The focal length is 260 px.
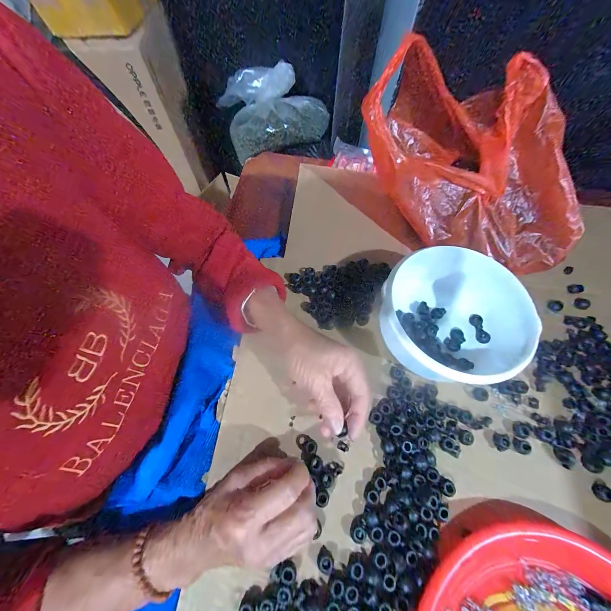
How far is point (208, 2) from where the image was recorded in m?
0.636

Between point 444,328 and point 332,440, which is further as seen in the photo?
point 444,328

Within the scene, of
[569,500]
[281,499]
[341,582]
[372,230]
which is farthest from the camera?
[372,230]

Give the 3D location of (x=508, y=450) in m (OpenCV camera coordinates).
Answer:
(0.227, 0.162, 0.289)

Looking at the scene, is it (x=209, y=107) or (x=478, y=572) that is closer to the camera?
(x=478, y=572)

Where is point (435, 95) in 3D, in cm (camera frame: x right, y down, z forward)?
(17.6, -28.4, 35.1)

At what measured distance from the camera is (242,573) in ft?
0.790

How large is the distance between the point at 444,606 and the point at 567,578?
0.388ft

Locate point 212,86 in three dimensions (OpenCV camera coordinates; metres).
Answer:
(-0.292, -0.687, 0.813)

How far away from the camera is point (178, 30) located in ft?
2.328

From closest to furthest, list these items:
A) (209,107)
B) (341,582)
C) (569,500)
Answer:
(341,582) → (569,500) → (209,107)

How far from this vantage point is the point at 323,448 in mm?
289

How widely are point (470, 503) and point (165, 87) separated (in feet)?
3.979

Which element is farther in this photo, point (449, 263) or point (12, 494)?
point (449, 263)

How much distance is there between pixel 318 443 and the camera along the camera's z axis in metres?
0.291

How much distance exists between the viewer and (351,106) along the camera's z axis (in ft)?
2.527

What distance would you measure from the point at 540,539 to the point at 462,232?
34.6 cm

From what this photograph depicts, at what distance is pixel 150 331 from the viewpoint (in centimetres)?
25.0

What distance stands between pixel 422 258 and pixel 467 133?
0.631 feet

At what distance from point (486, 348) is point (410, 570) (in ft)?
0.820

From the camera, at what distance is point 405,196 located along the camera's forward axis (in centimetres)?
37.2

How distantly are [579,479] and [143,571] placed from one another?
42.6 centimetres

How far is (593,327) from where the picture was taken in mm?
342
